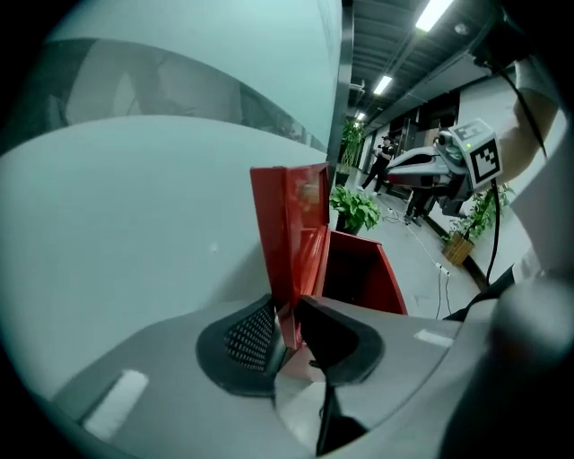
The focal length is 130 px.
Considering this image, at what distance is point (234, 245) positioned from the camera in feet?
0.462

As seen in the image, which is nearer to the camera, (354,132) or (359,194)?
(359,194)

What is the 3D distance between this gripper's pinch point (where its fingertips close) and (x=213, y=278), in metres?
0.078

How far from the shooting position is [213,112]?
0.076 meters

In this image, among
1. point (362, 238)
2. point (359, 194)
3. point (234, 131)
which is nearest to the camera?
point (234, 131)

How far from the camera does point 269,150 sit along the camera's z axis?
0.178 metres

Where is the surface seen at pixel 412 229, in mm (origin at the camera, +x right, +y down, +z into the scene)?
(2230, 7, 1908)

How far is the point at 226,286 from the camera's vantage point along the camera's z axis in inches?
5.33

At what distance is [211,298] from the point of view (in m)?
0.114

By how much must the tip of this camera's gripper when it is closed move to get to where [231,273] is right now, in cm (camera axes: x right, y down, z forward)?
(-7.0, -0.2, 3.2)

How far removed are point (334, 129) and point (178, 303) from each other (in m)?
1.460

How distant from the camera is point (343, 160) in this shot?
347.5 cm

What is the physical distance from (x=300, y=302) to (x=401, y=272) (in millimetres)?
1449

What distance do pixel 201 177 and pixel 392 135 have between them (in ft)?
23.130

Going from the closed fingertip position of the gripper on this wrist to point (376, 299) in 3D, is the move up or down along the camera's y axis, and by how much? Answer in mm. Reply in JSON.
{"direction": "down", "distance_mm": 115}

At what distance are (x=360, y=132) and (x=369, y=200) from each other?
10.002 ft

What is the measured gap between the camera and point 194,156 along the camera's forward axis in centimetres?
7.6

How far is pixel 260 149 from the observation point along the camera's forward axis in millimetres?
155

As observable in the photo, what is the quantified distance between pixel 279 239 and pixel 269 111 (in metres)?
0.175

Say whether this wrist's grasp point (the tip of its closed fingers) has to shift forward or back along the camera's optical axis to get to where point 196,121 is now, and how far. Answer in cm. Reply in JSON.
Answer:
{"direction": "back", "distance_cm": 4.3}

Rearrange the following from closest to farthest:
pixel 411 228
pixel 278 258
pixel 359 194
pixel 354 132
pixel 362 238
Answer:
pixel 278 258 → pixel 362 238 → pixel 359 194 → pixel 411 228 → pixel 354 132

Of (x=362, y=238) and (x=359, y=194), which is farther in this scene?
(x=359, y=194)

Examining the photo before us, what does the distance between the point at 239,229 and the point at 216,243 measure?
0.035m

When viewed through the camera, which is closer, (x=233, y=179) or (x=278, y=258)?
(x=278, y=258)

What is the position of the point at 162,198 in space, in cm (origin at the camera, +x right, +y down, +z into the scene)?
(-7.3, -1.8, 6.2)

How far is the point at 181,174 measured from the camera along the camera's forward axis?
71mm

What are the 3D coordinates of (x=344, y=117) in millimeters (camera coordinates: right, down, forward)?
(533, -1026, 986)
